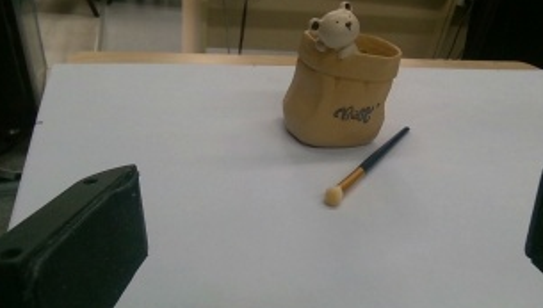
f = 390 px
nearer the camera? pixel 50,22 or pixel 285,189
pixel 285,189
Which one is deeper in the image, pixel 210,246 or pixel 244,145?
pixel 244,145
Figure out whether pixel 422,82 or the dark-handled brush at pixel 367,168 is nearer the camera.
the dark-handled brush at pixel 367,168
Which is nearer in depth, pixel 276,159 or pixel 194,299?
pixel 194,299
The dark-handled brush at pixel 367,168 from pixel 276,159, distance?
~0.067m
